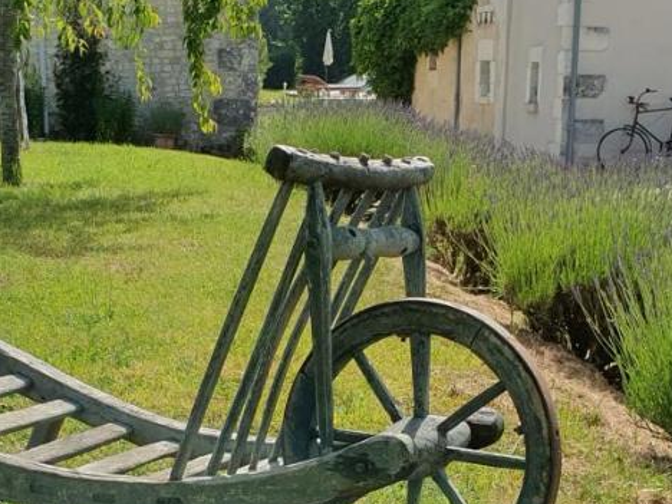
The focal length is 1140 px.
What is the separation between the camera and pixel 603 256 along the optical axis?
5807 millimetres

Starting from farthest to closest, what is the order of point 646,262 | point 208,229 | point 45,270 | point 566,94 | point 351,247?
point 566,94, point 208,229, point 45,270, point 646,262, point 351,247

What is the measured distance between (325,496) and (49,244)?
5895 mm

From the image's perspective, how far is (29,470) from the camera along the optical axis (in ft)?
10.1

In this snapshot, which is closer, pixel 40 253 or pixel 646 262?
pixel 646 262

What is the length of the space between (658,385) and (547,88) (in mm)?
13064

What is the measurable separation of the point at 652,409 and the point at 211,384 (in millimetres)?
1973

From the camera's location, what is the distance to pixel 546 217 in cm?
651

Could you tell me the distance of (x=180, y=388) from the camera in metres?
4.87

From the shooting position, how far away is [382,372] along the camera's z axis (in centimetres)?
531

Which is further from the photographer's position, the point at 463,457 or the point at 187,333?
the point at 187,333

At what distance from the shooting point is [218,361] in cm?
290

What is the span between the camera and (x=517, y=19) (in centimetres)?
1816

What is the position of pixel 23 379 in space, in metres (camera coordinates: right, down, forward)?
(-1.07, 0.44, 3.85)

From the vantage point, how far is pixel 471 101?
20.3 meters

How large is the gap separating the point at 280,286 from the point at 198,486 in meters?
0.57

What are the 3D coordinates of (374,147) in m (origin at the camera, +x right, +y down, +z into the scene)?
(0.38, -1.04, 11.62)

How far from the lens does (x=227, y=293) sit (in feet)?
22.3

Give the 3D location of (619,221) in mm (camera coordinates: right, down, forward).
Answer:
(1469, -150, 5963)

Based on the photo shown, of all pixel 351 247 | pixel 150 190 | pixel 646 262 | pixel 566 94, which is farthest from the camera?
pixel 566 94

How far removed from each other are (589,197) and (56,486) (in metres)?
4.34

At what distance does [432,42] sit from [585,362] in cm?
1598
